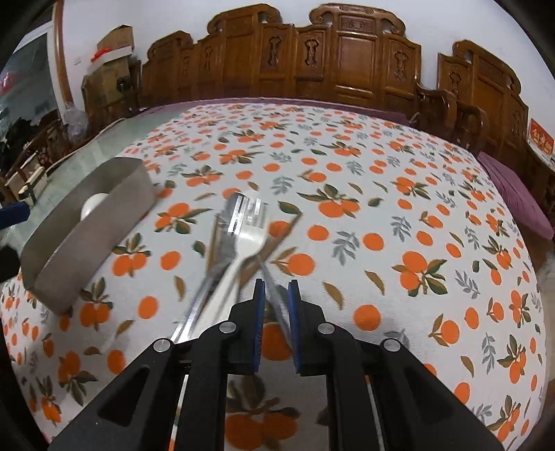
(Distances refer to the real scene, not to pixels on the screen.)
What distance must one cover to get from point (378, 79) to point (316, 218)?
1.084 meters

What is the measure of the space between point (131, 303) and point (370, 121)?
551 millimetres

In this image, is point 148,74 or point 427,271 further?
point 148,74

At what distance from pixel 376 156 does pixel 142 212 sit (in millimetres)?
338

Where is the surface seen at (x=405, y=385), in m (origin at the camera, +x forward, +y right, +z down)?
(0.043, 0.039, 0.046)

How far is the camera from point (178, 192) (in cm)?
24.7

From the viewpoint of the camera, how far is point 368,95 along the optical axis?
33.61 inches

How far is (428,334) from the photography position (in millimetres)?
118

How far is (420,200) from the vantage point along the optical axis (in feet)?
0.724

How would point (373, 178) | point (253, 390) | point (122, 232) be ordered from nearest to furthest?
point (253, 390), point (122, 232), point (373, 178)

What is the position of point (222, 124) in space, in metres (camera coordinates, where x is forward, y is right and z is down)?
(0.415, -0.117, -0.241)

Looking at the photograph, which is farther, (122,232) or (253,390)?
(122,232)

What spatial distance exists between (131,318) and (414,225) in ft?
0.927

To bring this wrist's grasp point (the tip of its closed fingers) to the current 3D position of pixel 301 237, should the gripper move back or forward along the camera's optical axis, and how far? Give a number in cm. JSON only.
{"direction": "forward", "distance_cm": 5.9}

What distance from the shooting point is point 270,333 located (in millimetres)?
133

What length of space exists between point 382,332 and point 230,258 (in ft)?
0.420

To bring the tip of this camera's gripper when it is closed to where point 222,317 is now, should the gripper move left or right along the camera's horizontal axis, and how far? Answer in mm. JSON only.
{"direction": "left", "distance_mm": 38}

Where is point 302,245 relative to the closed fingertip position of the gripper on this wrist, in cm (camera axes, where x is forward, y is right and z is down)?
(5.4, 2.1, -2.7)

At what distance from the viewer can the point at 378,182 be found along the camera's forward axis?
245mm

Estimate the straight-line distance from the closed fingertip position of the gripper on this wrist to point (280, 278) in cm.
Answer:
3.3

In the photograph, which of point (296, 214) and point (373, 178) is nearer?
point (296, 214)

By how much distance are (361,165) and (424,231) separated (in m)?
0.132

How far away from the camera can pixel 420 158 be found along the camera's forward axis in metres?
0.302

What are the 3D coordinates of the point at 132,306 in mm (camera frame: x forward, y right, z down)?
(144, -122, 62)

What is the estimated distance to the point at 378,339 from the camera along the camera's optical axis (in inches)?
4.85

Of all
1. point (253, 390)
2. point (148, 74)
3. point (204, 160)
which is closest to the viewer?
point (253, 390)

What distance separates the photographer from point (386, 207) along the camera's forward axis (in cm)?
21.3
